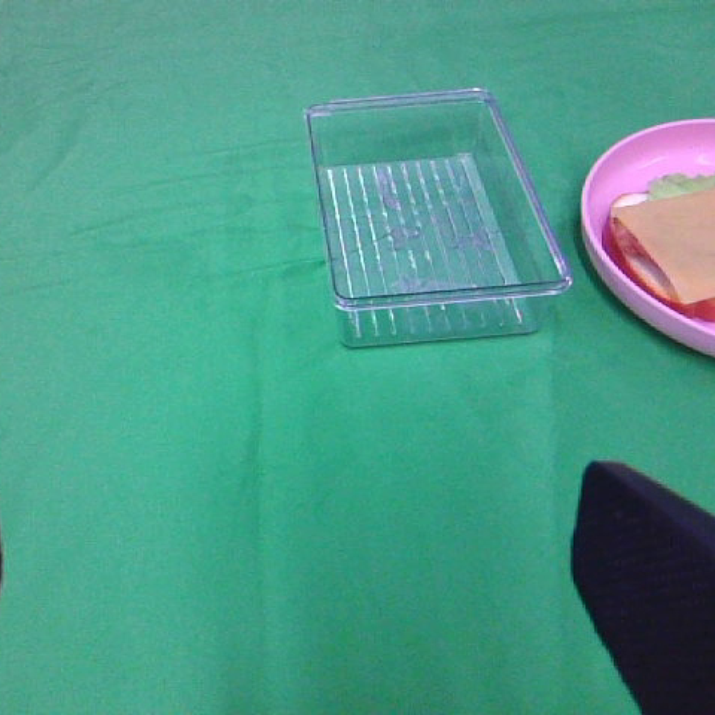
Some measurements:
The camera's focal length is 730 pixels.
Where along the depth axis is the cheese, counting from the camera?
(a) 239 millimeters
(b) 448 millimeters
(b) 448 millimeters
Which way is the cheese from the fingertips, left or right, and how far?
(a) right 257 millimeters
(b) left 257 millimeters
(a) right 257 millimeters
